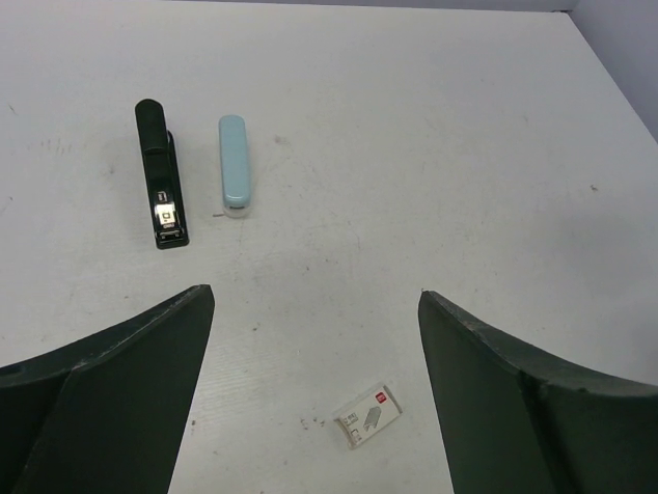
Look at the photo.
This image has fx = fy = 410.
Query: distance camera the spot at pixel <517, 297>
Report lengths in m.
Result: 0.475 metres
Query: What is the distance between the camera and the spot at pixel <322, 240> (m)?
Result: 0.455 metres
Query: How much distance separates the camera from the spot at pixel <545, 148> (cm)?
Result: 59.8 centimetres
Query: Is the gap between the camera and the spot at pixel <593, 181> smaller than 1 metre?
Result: yes
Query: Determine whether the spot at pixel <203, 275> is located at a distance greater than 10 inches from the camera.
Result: yes
